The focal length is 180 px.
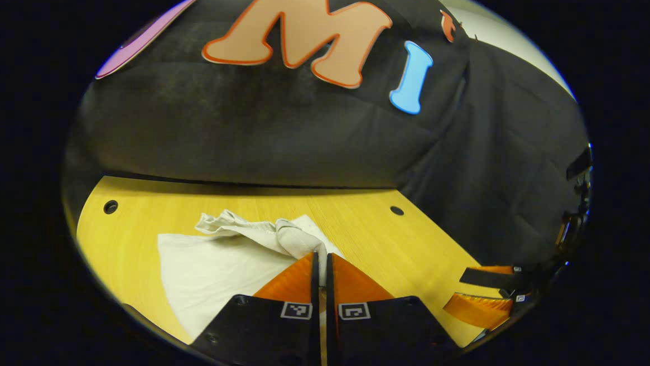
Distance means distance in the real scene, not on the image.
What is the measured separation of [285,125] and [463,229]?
0.862 meters

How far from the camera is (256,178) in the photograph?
362 millimetres

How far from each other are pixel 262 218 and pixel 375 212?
31.0 centimetres

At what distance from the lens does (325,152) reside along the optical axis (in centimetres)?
39.2

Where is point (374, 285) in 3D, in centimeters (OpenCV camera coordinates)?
(2.9, 6.9, 8.7)

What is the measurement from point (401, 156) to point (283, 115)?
16.11 inches

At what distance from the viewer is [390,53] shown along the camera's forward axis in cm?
29.8

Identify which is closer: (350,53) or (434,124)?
(350,53)

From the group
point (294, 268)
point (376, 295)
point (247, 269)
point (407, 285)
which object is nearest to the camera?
point (376, 295)

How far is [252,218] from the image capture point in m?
0.329

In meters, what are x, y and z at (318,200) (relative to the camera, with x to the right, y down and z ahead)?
(-0.017, 0.052, 0.458)

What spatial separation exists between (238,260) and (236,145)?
0.218m

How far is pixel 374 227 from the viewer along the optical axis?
0.427 meters

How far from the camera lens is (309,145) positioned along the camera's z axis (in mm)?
362

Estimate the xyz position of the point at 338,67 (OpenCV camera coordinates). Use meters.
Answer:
(0.026, -0.251, 0.273)

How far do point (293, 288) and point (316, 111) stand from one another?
32.6 cm

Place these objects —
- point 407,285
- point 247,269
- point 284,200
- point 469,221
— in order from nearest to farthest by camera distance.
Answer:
1. point 247,269
2. point 407,285
3. point 284,200
4. point 469,221

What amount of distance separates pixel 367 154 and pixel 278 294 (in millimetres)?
439

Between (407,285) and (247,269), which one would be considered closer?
(247,269)

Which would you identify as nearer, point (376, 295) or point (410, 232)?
point (376, 295)

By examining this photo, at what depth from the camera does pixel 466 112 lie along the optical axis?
0.555 metres

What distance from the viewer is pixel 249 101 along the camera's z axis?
249 mm

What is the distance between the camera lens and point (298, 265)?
114 millimetres
